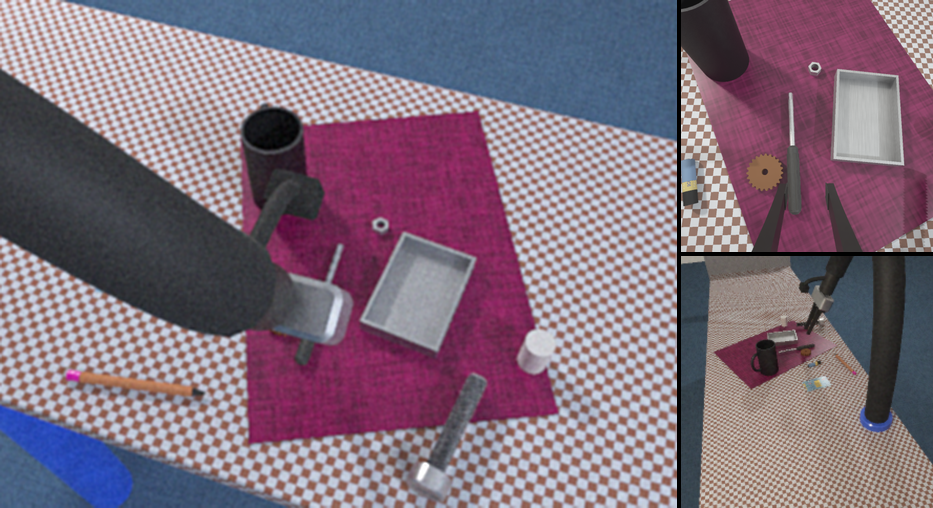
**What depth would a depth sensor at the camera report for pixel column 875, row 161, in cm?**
21.5cm

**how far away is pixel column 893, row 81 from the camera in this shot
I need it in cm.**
25.4cm

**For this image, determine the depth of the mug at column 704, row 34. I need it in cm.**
17.3cm

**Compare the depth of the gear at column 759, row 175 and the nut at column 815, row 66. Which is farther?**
the nut

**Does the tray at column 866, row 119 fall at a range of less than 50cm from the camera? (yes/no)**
yes

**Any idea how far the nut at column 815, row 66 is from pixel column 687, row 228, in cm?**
25.3cm

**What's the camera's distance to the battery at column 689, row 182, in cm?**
20.3cm

